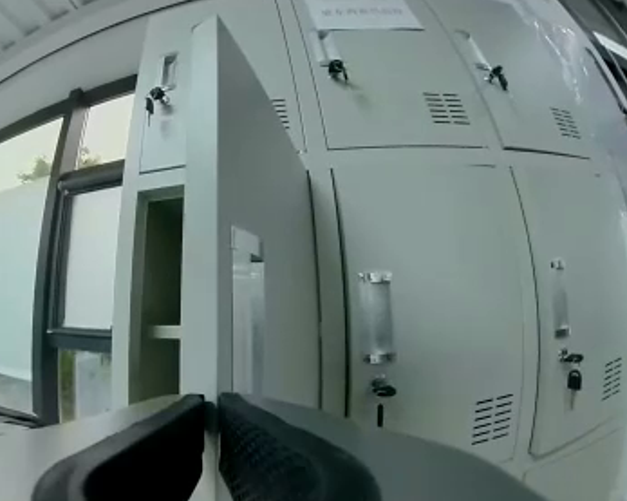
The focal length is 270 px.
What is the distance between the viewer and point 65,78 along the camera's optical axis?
106.8cm

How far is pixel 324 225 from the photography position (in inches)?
14.49

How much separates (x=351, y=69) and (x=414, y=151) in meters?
0.18

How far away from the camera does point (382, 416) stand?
0.30 m

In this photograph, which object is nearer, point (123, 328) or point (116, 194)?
point (123, 328)

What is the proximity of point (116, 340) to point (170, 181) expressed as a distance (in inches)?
9.95

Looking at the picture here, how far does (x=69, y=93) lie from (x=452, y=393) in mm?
2264

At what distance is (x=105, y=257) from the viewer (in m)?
1.02

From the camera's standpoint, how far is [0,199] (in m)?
1.00

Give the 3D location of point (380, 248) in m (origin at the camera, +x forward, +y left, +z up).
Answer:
(0.364, -0.085, 0.002)

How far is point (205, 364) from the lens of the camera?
0.344ft

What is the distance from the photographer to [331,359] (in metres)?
0.33

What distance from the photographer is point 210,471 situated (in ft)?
0.31

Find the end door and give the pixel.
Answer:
[568,308]

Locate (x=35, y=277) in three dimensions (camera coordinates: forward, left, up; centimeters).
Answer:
(87.9, 134.5, -13.5)

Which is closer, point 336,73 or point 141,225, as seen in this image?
point 141,225

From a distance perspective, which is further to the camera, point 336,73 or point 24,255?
point 24,255

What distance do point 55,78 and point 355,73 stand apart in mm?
1906
